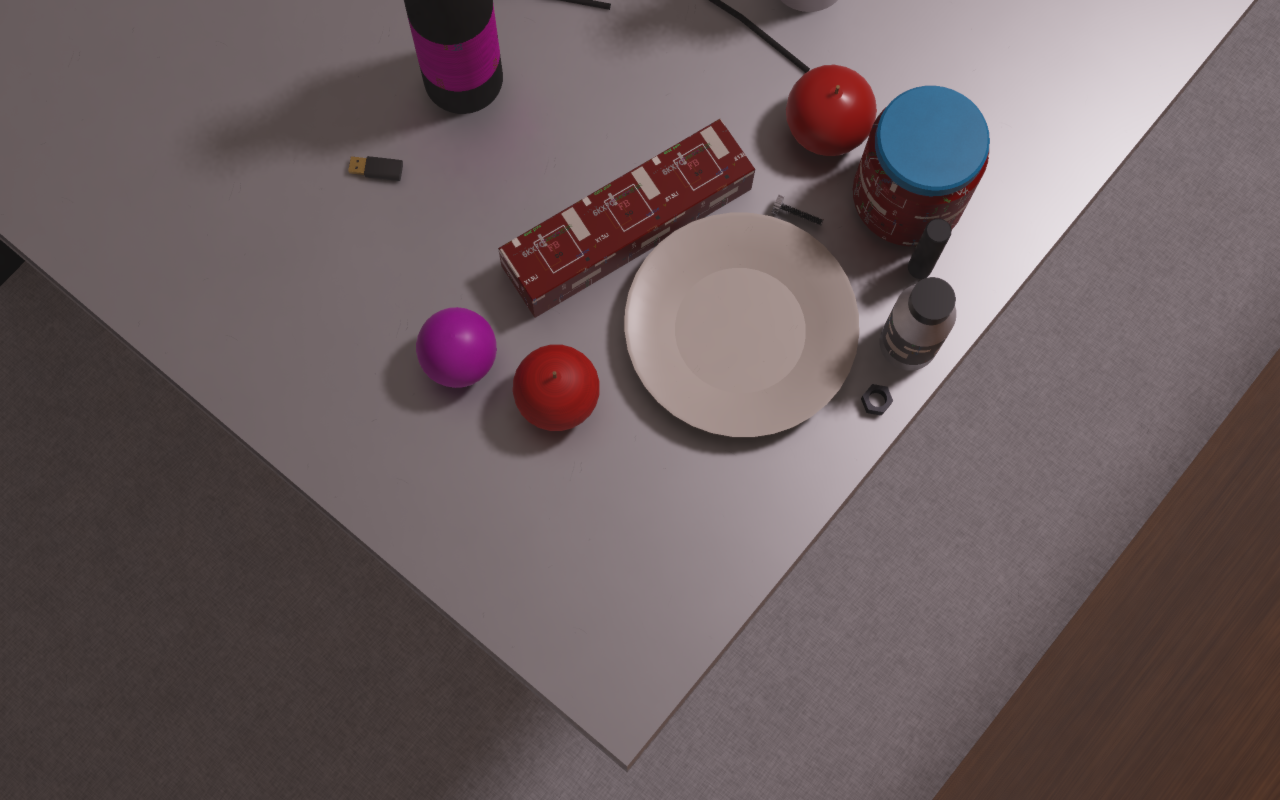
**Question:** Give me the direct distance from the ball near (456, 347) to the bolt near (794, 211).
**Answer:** About 27cm.

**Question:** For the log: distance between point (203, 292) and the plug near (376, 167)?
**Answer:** About 16cm.

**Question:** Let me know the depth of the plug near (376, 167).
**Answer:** About 131cm.

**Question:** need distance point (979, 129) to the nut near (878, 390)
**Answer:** About 20cm.

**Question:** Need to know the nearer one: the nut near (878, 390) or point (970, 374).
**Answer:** The nut near (878, 390).

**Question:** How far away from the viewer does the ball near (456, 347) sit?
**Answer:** About 122cm.

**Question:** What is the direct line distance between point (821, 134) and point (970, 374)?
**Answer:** About 100cm.

